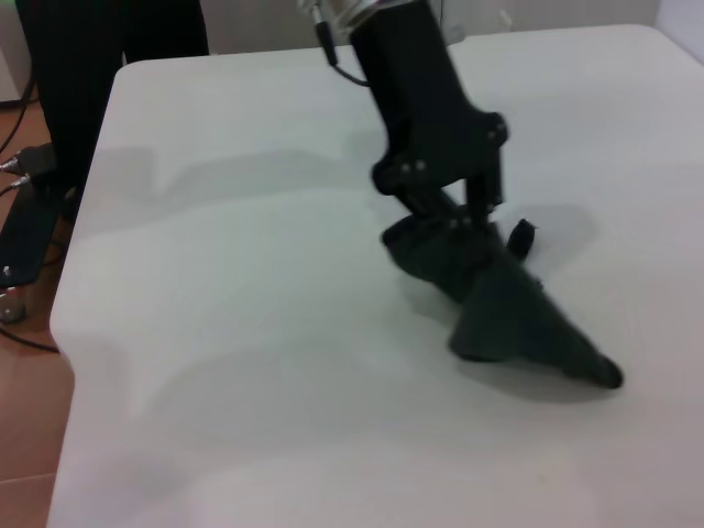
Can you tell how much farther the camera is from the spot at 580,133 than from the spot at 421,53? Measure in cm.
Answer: 25.2
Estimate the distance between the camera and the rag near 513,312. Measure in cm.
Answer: 35.1
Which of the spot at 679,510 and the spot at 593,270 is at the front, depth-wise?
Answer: spot at 679,510
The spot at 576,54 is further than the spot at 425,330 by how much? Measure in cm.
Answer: 29.9
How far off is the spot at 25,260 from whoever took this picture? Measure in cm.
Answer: 138.0
